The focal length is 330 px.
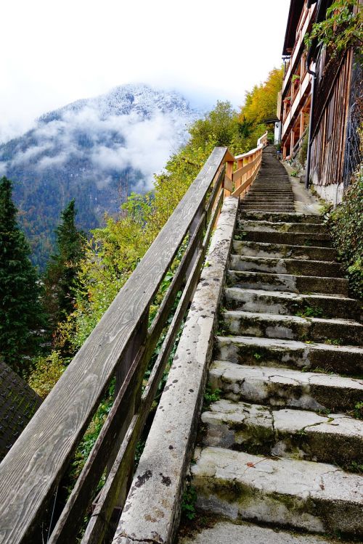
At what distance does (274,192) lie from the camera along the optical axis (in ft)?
26.7

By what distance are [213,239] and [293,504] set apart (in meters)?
2.73

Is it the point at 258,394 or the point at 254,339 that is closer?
the point at 258,394

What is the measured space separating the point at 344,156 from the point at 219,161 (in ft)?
8.00

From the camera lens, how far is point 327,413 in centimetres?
218

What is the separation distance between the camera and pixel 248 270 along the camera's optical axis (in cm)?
379

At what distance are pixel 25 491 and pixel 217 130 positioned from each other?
2067 centimetres

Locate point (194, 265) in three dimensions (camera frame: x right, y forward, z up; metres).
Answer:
(0.11, 2.75, 0.05)

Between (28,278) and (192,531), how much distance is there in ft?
76.4

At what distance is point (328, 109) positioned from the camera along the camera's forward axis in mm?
6449

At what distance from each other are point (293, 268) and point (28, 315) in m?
21.8

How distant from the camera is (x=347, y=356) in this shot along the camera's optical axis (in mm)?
2484

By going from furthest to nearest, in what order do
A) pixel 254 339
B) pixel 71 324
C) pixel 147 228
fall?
pixel 71 324 → pixel 147 228 → pixel 254 339

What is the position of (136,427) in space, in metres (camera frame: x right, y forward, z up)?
(-0.19, 1.40, -0.66)

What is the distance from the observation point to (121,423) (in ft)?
4.10

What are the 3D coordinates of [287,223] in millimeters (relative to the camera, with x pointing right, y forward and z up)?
(1462, 4598, 668)

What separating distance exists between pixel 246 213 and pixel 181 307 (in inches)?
124

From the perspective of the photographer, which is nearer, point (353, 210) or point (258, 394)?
point (258, 394)

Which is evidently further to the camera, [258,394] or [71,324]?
[71,324]

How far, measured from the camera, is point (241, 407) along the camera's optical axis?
7.17 feet

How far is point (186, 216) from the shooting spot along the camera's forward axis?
2.21m

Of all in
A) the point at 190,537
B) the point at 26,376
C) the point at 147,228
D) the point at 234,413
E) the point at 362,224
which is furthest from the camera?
the point at 26,376

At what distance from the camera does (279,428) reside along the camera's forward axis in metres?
1.97
